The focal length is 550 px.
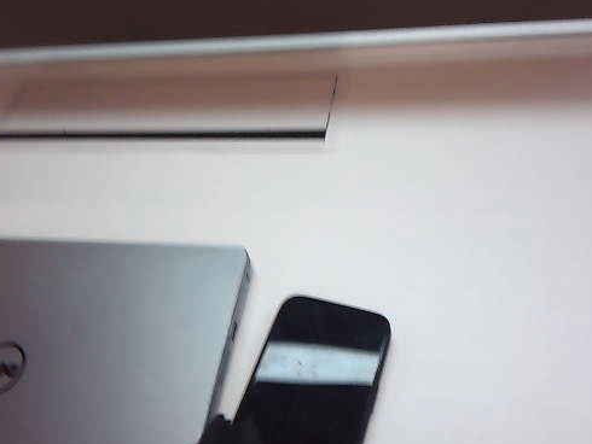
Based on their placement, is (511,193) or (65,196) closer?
(511,193)

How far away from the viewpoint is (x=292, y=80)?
1.882 ft

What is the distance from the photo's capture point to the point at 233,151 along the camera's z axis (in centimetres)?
52.0

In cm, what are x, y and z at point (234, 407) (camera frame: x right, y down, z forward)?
(-4.0, 12.2, 35.9)

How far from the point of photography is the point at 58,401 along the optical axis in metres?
0.364

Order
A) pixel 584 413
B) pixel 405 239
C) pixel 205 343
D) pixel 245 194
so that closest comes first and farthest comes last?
pixel 584 413 < pixel 205 343 < pixel 405 239 < pixel 245 194

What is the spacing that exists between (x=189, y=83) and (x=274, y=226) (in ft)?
0.778

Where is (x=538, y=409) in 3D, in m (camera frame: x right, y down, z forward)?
(0.142, 0.110, 0.326)

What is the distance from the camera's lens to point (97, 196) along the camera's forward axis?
514 millimetres

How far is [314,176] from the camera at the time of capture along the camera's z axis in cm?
48.1

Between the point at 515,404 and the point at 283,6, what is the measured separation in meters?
0.421

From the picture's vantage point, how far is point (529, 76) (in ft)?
1.687

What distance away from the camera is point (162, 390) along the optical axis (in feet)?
1.165

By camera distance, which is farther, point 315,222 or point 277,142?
point 277,142

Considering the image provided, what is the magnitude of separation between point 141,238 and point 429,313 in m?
0.247

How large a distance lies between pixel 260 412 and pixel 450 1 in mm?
406

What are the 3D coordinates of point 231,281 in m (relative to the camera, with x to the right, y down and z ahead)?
(-0.047, 0.044, 0.401)

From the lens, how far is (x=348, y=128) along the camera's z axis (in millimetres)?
513

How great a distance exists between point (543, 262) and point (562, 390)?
3.69 inches

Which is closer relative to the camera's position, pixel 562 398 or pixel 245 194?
pixel 562 398

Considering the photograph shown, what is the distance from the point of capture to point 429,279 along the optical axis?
1.299 feet

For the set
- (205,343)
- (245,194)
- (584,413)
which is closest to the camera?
(584,413)

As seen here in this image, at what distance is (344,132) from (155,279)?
0.721 feet
